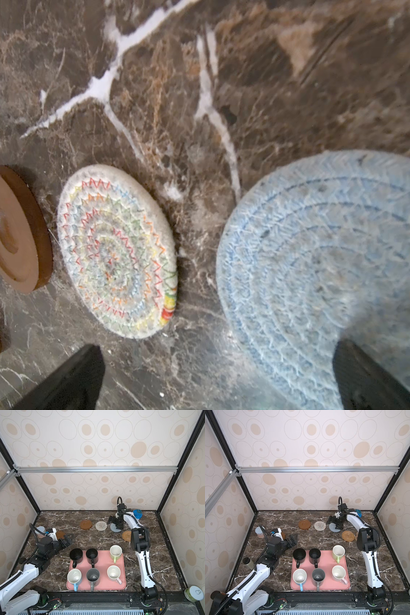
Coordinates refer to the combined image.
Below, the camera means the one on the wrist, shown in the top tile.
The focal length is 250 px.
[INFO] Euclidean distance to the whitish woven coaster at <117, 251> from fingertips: 8.9cm
